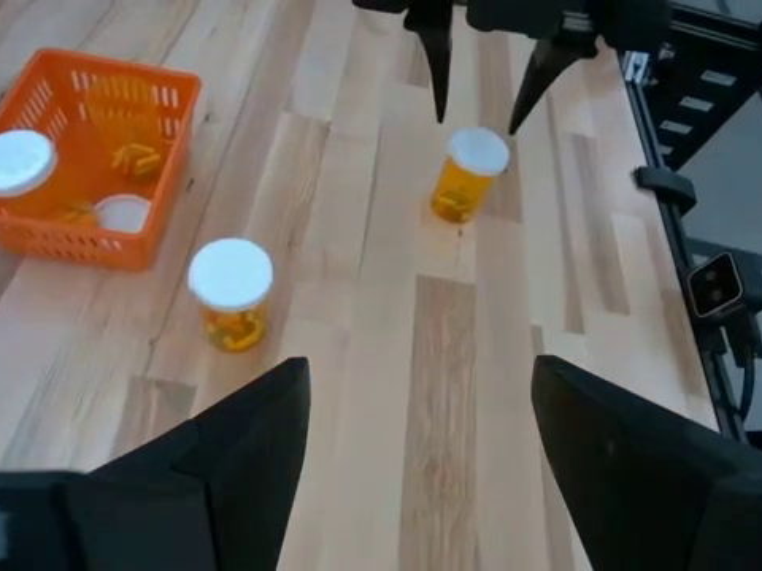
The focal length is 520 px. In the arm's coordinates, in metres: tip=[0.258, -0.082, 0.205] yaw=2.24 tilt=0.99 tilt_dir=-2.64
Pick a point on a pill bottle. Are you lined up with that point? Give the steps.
Pill bottle: pixel (229, 267)
Spot straight below the gripper: (307, 546)
Error right in the image ≈ -0.062 m
Error up in the image ≈ 0.127 m
Image right, in the arm's axes = (cos(yaw), sin(yaw)) = (cos(2.24), sin(2.24)) = (-0.620, 0.784)
Image up, in the arm's axes = (-sin(yaw), cos(yaw)) = (-0.784, -0.620)
Move = error right * image right + error up * image up = -0.062 * (-0.620, 0.784) + 0.127 * (-0.784, -0.620) = (-0.061, -0.127) m
Goal = tip + move = (0.258, -0.082) + (-0.061, -0.127) = (0.197, -0.209) m
Length of the move = sqrt((-0.061)^2 + (-0.127)^2) = 0.141 m
Lined up (within 0.02 m)? 0.141 >= 0.02, so no
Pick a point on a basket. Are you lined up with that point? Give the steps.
Basket: pixel (46, 100)
Spot straight below the gripper: (307, 546)
Error right in the image ≈ -0.211 m
Error up in the image ≈ 0.270 m
Image right, in the arm's axes = (cos(yaw), sin(yaw)) = (cos(2.24), sin(2.24)) = (-0.620, 0.784)
Image up, in the arm's axes = (-sin(yaw), cos(yaw)) = (-0.784, -0.620)
Move = error right * image right + error up * image up = -0.211 * (-0.620, 0.784) + 0.270 * (-0.784, -0.620) = (-0.081, -0.333) m
Goal = tip + move = (0.258, -0.082) + (-0.081, -0.333) = (0.177, -0.415) m
Length of the move = sqrt((-0.081)^2 + (-0.333)^2) = 0.343 m
Lined up (within 0.02 m)? 0.343 >= 0.02, so no
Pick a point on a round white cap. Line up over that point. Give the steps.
Round white cap: pixel (480, 153)
Spot straight below the gripper: (307, 546)
Error right in the image ≈ 0.097 m
Error up in the image ≈ 0.252 m
Image right, in the arm's axes = (cos(yaw), sin(yaw)) = (cos(2.24), sin(2.24)) = (-0.620, 0.784)
Image up, in the arm's axes = (-sin(yaw), cos(yaw)) = (-0.784, -0.620)
Move = error right * image right + error up * image up = 0.097 * (-0.620, 0.784) + 0.252 * (-0.784, -0.620) = (-0.258, -0.080) m
Goal = tip + move = (0.258, -0.082) + (-0.258, -0.080) = (0.000, -0.162) m
Length of the move = sqrt((-0.258)^2 + (-0.080)^2) = 0.270 m
Already lined up (within 0.02 m)? 0.270 >= 0.02, so no
